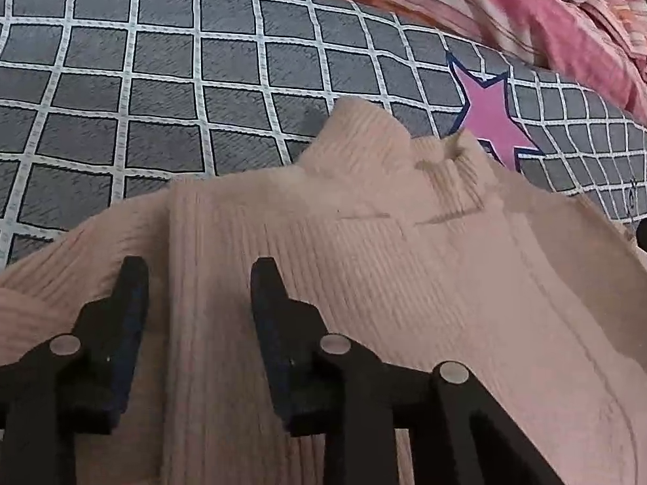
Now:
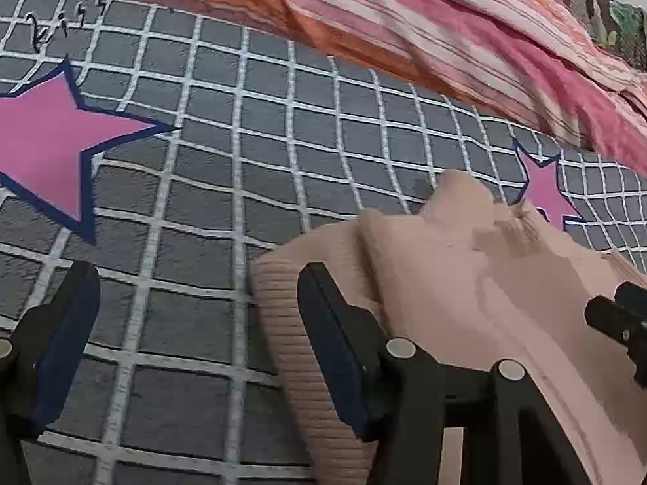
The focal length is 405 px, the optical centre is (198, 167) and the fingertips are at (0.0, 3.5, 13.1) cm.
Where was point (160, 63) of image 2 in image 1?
out of view
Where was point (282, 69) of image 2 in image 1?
out of view
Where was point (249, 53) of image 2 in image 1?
out of view
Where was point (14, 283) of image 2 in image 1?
out of view
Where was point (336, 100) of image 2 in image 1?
[195, 16]
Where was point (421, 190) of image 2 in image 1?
[312, 123]
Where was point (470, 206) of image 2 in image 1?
[374, 148]
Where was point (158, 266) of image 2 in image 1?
out of view
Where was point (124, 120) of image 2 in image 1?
out of view
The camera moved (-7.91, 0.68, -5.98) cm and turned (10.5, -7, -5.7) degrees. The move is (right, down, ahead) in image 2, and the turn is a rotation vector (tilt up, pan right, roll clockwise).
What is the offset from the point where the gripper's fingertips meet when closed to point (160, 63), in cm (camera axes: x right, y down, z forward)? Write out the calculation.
Match in image 1: out of view, so can't triangulate
Depth by eye ≈ 32.3 cm
Right of the camera ≈ -3.2 cm
Down from the camera ≈ -8.6 cm
From the fingertips = (right, down, depth) − fingertips = (-3.2, -8.6, 32.3) − (0.0, 3.5, 13.1) = (-3.2, -12.1, 19.2) cm
Between the fingers? no
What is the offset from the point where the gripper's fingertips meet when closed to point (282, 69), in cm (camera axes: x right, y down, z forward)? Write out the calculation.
Match in image 1: out of view, so can't triangulate
Depth by eye ≈ 33.3 cm
Right of the camera ≈ 7.2 cm
Down from the camera ≈ -8.5 cm
From the fingertips = (right, down, depth) − fingertips = (7.2, -8.5, 33.3) − (0.0, 3.5, 13.1) = (7.2, -12.0, 20.2) cm
Between the fingers? no
